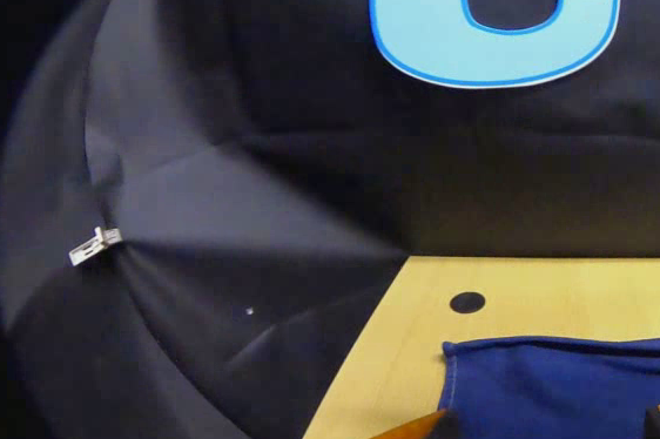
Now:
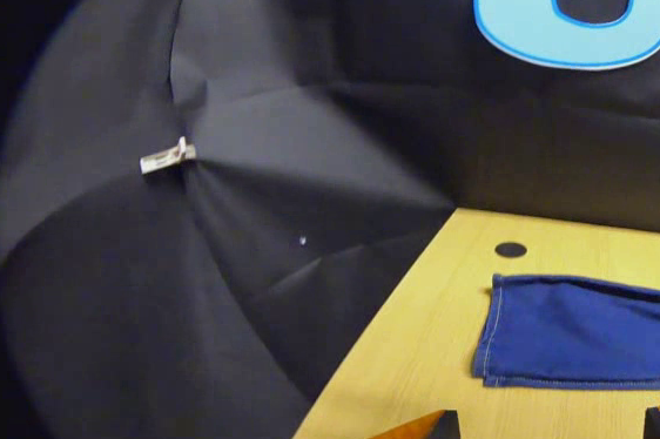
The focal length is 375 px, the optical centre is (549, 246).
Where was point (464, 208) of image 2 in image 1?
[417, 256]
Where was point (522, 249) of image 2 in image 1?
[479, 299]
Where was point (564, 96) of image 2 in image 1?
[497, 121]
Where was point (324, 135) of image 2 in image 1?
[249, 195]
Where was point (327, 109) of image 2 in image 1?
[246, 167]
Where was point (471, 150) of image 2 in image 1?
[406, 194]
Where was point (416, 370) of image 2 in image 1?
out of view
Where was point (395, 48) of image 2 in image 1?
[301, 90]
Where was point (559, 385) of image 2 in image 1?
out of view
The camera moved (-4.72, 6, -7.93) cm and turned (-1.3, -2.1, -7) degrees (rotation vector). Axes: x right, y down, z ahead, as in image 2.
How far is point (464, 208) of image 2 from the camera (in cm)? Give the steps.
In image 1: (417, 256)
Lens distortion: too large to triangulate
Depth: about 73.2 cm
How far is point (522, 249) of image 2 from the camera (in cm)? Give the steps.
In image 1: (479, 299)
Lens distortion: too large to triangulate
Depth: about 63.9 cm
